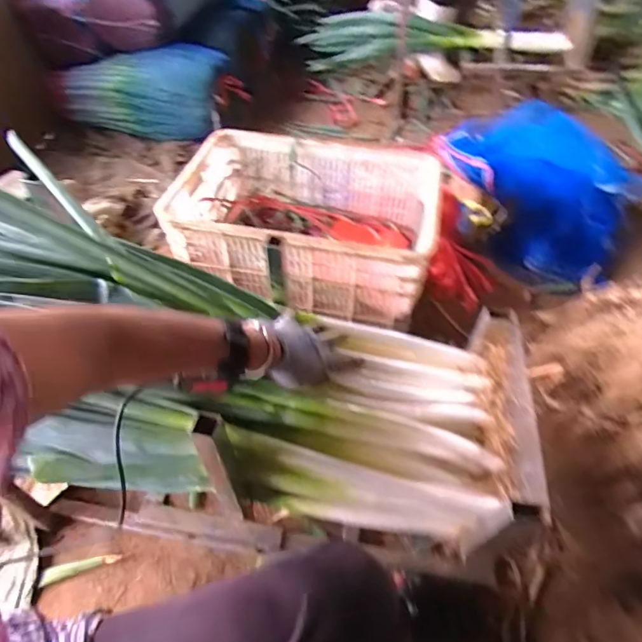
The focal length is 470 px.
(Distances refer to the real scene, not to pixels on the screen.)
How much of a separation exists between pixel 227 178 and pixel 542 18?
61.58 inches

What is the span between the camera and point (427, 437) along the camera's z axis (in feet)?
1.969

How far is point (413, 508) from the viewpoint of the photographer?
0.592 metres

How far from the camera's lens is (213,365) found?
45.1 centimetres

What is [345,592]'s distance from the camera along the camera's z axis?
0.392 meters

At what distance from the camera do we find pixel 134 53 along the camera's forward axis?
4.897 ft

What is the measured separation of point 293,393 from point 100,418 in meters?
0.215

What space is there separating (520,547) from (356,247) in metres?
0.556

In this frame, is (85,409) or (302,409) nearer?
(85,409)

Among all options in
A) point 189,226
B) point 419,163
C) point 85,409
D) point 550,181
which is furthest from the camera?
point 550,181

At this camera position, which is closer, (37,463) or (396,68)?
(37,463)

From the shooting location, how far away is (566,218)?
1.091 m

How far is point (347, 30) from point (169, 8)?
63.6 centimetres

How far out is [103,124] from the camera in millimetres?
1694

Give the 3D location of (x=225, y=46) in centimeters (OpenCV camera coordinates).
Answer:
(-34.7, -99.8, 168.9)

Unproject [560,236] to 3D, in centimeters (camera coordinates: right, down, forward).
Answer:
(56.9, -20.2, 110.6)

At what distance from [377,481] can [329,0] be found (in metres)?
2.022

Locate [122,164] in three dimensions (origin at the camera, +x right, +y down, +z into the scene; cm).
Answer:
(-67.4, -53.3, 158.3)

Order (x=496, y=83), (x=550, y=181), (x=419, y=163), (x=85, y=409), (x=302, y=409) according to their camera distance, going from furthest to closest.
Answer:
(x=496, y=83) → (x=550, y=181) → (x=419, y=163) → (x=302, y=409) → (x=85, y=409)

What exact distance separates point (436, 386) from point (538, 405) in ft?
1.193

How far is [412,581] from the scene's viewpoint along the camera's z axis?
727 millimetres

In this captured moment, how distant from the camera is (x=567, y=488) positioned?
70.3 cm
